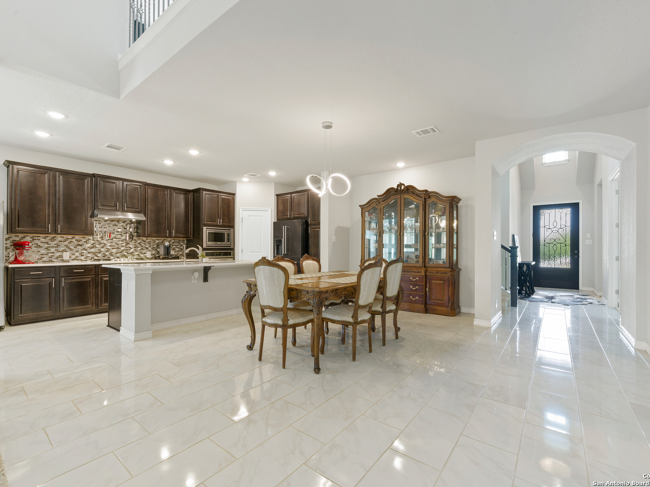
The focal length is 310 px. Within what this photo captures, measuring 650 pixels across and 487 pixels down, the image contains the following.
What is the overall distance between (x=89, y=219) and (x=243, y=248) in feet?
9.49

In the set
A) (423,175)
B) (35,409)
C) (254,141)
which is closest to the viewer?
(35,409)

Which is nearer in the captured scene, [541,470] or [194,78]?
[541,470]

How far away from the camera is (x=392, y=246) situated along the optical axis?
555 centimetres

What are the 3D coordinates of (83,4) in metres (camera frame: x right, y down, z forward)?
(-2.29, -2.27, 2.95)

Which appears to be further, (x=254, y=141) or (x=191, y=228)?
(x=191, y=228)

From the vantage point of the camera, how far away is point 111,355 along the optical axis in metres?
3.12

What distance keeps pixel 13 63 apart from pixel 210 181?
4644 mm

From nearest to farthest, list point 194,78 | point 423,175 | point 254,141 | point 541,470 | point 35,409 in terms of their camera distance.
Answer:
point 541,470 < point 35,409 < point 194,78 < point 254,141 < point 423,175

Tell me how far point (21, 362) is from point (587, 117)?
6.39 m

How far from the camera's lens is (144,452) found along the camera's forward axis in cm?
164

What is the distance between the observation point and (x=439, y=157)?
515cm

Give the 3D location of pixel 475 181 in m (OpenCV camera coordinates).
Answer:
(2.43, -1.00, 5.03)

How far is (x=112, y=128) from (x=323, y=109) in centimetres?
276

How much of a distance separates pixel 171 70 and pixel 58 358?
294cm

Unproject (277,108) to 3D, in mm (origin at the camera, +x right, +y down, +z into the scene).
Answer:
(-505, -1450, 3333)

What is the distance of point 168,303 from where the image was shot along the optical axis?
4.16 meters

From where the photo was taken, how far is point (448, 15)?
1.99m

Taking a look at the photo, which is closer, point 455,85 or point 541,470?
point 541,470

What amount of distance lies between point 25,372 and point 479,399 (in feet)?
12.3

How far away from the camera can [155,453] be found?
1638mm

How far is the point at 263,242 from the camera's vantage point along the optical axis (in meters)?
7.22

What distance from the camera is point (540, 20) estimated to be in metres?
2.02
